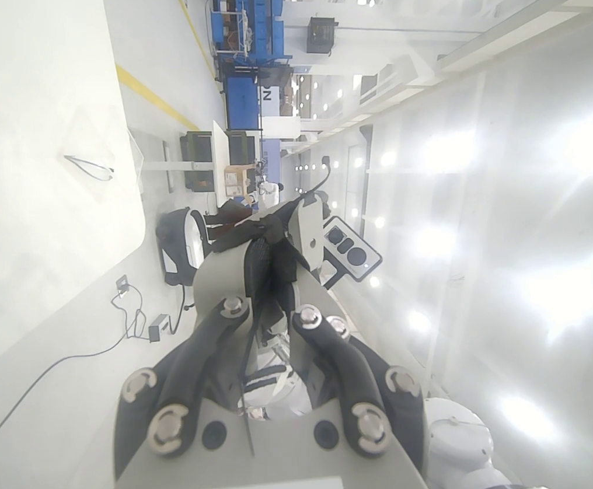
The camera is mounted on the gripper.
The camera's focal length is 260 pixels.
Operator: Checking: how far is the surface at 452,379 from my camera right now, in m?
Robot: Approx. 4.861 m.
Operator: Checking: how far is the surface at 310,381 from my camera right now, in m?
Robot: Approx. 0.086 m.
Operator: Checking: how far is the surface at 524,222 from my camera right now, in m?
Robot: Approx. 3.868 m.
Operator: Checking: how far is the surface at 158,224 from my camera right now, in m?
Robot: Approx. 2.120 m.
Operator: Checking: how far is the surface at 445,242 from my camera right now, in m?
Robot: Approx. 4.921 m.
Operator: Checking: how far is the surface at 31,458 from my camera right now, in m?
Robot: Approx. 0.884 m.
